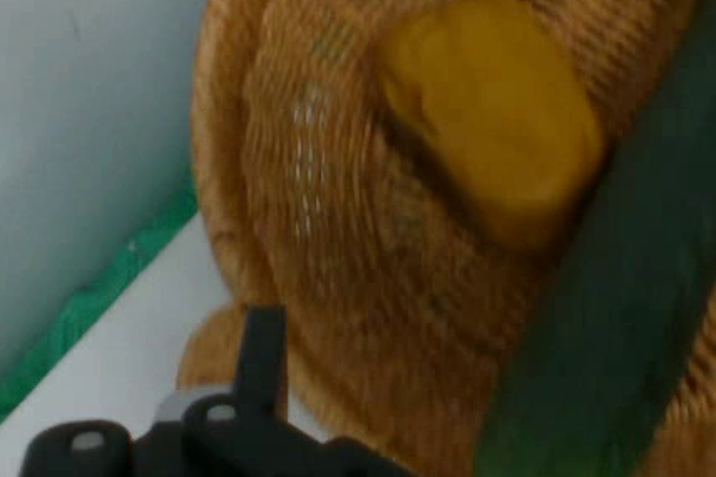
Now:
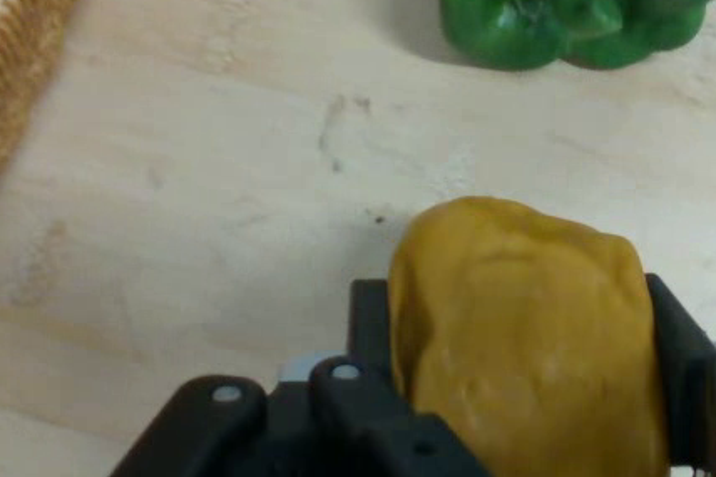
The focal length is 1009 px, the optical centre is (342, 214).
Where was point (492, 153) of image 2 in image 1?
out of view
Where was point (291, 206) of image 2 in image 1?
out of view
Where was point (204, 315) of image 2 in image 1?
out of view
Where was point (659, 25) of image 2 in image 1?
out of view
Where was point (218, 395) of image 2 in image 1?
on the gripper
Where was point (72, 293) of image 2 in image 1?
out of view
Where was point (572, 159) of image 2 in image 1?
out of view
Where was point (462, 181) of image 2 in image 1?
out of view
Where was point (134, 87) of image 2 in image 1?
out of view
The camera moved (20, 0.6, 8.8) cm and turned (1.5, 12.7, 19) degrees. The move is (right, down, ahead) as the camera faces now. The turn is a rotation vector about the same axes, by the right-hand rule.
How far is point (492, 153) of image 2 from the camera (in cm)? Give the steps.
Match in image 1: out of view, so can't triangulate
Estimated depth ≈ 25.4 cm
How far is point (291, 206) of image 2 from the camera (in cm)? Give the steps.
Match in image 1: out of view, so can't triangulate
Estimated depth ≈ 25.2 cm
